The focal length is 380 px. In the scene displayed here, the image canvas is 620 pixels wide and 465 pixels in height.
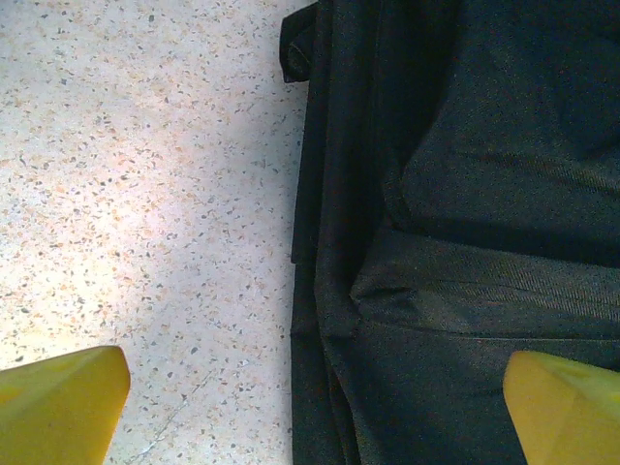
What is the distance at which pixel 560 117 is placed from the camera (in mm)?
190

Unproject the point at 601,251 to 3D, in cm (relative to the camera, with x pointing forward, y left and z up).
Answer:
(20.4, -15.9, -1.1)

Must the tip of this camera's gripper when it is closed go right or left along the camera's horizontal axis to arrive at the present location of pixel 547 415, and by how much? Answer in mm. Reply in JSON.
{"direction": "right", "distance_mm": 48}

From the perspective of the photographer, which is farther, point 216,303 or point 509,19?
point 216,303

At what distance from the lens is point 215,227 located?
23.9cm

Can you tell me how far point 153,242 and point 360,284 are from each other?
130mm

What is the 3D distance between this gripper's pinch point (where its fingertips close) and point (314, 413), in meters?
0.14

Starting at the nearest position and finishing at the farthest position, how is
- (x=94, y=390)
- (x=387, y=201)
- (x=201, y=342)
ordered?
(x=94, y=390) → (x=387, y=201) → (x=201, y=342)

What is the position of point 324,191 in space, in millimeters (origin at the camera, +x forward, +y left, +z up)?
(197, -7, 21)

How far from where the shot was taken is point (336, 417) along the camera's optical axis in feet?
0.67

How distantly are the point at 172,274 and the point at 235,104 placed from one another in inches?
4.70

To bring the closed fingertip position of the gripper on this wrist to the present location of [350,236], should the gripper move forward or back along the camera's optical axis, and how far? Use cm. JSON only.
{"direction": "forward", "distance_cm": 10.4}

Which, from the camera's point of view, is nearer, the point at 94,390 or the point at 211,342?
the point at 94,390

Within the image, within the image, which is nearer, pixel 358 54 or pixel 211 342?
pixel 358 54

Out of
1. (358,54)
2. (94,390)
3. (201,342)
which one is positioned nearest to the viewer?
(94,390)

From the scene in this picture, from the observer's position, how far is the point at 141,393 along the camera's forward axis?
0.710ft

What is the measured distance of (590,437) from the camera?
0.07m

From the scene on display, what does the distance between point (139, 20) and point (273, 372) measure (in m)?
0.24

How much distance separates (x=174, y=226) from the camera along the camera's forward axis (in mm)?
234

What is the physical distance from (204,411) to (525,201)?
21.5 centimetres

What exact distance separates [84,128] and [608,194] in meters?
0.30

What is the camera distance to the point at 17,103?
22.2 cm

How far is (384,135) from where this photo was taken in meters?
0.19

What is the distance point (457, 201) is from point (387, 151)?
43 mm

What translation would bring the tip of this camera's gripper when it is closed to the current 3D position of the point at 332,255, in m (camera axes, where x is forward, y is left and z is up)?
(0.103, -0.011, 0.022)

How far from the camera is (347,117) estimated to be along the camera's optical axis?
0.20m

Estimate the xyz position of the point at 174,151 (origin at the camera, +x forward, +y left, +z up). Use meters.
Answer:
(0.240, 0.086, 0.051)
